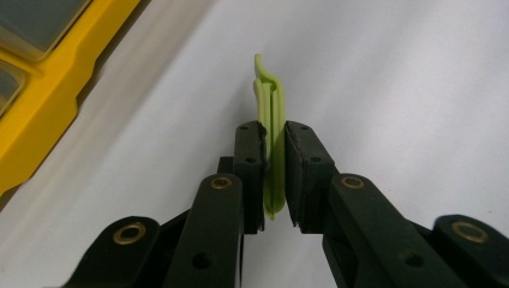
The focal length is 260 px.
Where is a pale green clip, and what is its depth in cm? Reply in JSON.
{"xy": [269, 91], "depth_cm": 9.6}
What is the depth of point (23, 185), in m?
0.155
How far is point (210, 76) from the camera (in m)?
0.152
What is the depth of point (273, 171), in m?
0.096
